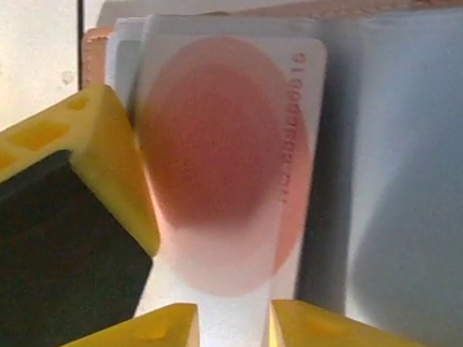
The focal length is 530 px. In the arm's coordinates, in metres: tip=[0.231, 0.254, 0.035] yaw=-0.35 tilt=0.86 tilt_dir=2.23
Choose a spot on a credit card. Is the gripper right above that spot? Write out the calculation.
Credit card: pixel (223, 161)
Going straight down, the gripper lands at: (285, 306)
Gap right in the image ≈ -0.013 m
Gap up in the image ≈ 0.028 m
Image right, in the arm's axes = (cos(yaw), sin(yaw)) = (cos(-0.35), sin(-0.35)) = (0.939, -0.343)
Image up, in the arm's axes = (-sin(yaw), cos(yaw)) = (0.343, 0.939)
Move = gap right · image right + gap up · image up = -0.013 · (0.939, -0.343) + 0.028 · (0.343, 0.939) = (-0.003, 0.031) m
Goal = tip + move = (0.231, 0.254) + (-0.003, 0.031) = (0.228, 0.285) m
Length of the move = √((-0.003)² + 0.031²) = 0.031 m
Lined up (within 0.02 m)? 0.031 ≥ 0.02, so no
